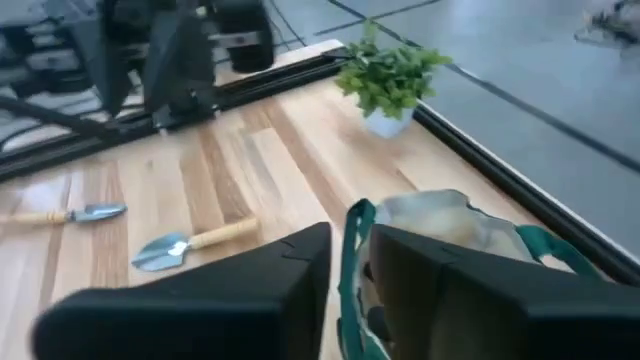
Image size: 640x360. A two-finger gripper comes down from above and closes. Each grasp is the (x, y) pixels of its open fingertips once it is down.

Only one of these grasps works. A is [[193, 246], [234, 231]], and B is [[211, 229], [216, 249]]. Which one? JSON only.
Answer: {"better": "B", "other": "too_narrow"}

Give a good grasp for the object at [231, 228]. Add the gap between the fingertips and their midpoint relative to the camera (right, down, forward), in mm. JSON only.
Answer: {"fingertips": [[212, 256], [215, 222]], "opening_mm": 55, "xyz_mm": [-141, 76, 429]}

